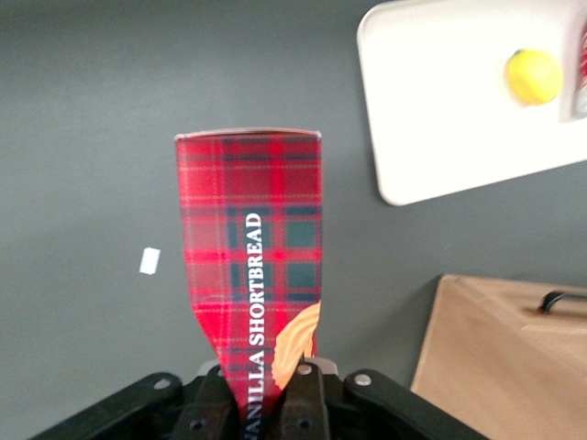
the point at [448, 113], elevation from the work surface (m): 0.00
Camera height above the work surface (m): 0.49
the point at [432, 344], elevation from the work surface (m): 0.03
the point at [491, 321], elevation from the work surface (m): 0.13
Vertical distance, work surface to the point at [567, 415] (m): 0.24
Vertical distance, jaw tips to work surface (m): 0.34
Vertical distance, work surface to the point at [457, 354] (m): 0.09
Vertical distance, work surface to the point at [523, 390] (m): 0.19
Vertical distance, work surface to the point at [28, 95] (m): 0.00
